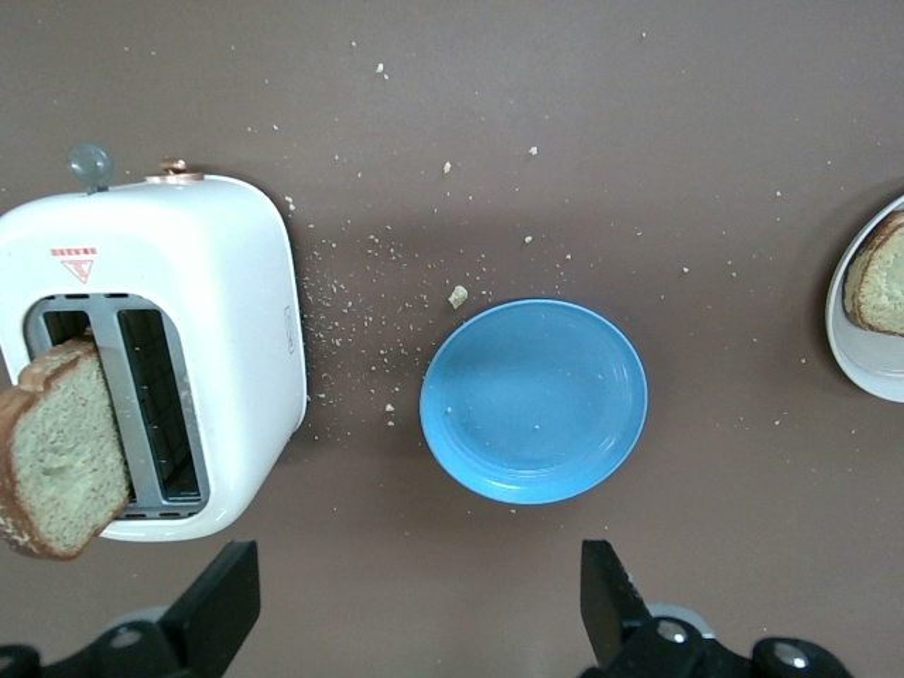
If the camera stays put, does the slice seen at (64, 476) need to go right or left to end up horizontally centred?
right

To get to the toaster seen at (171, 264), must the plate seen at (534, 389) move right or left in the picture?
left

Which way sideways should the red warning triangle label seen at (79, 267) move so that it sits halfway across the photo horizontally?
right

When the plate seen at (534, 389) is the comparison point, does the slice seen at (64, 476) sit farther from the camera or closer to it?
closer

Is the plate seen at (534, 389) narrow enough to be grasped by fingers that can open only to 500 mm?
Yep.

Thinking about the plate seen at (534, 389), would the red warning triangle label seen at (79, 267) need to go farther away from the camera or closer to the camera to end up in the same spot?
farther

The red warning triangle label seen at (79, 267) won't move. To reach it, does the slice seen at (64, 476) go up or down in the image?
up

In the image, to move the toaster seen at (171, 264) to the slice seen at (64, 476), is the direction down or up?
down

